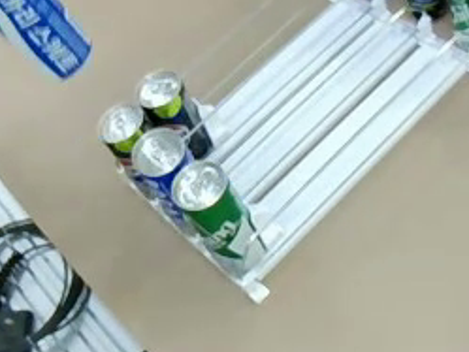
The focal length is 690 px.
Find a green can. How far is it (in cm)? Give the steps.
Position in the image: (204, 194)
Edges: (197, 226), (237, 198)
Size in pixels = sqrt((237 - 197)^2 + (226 - 198)^2) = 49 px
Real size: about 4.4 cm
Depth = focal length * real size / size in pixels = 690 * 4.4 / 49 = 62.0 cm
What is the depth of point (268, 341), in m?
0.666
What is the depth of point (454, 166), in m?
0.713
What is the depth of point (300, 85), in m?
0.813
